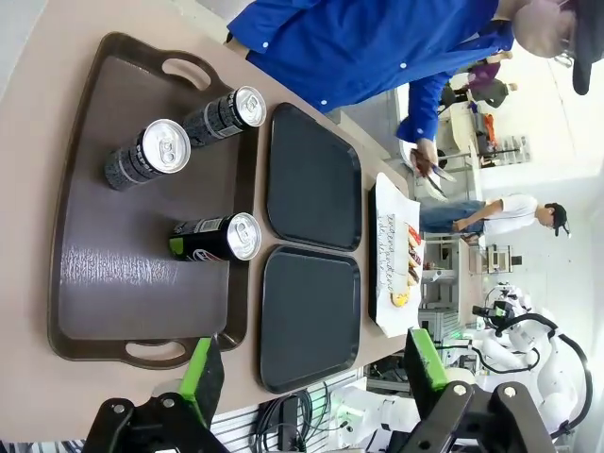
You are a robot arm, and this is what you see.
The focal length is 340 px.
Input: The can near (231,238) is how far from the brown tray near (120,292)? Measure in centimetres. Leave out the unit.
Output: 15.5
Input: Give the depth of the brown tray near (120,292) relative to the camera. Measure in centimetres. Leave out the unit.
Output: 36.1
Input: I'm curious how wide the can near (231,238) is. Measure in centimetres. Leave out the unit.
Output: 4.6
